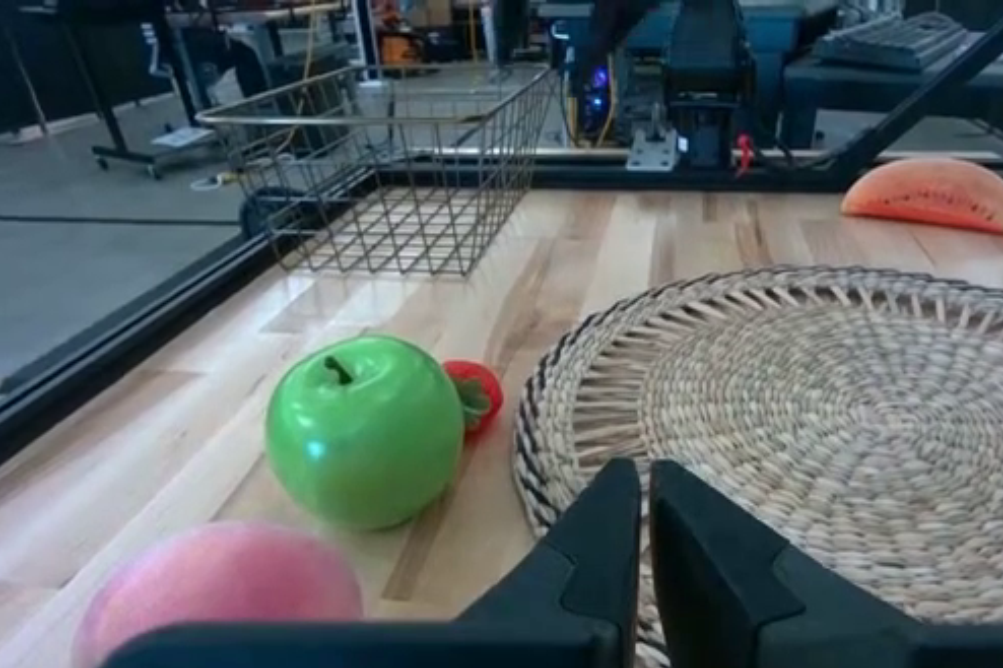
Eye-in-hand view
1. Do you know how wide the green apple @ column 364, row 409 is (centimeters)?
~7 cm.
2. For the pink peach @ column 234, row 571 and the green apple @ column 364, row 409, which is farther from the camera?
The green apple.
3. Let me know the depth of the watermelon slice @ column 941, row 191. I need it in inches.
~20 in.
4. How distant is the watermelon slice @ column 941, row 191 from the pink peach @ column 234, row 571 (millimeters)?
~547 mm.
